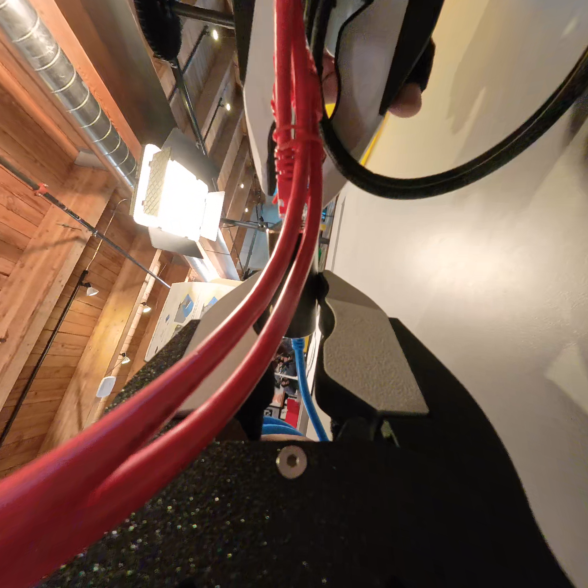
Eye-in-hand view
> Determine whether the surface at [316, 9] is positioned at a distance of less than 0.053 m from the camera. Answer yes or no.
No
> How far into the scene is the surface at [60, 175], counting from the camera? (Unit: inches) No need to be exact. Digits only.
97
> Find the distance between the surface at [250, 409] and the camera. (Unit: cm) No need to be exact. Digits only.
7
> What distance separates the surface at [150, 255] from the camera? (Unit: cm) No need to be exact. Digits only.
369
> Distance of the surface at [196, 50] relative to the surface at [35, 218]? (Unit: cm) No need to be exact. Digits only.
390
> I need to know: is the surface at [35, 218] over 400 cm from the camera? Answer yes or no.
No
